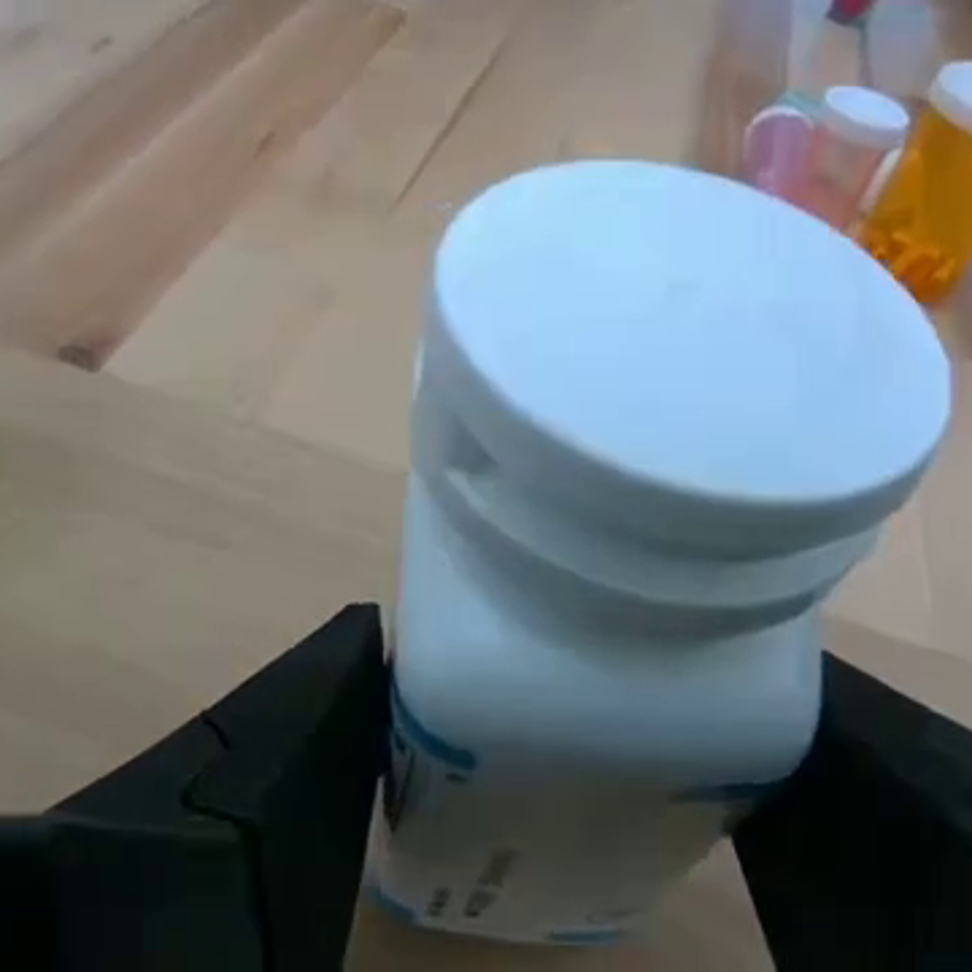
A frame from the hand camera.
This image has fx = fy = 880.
What's the planar correction from the current tool axis to the white medicine bottle at (649, 571) (m)?

right by 0.004 / up by 0.029

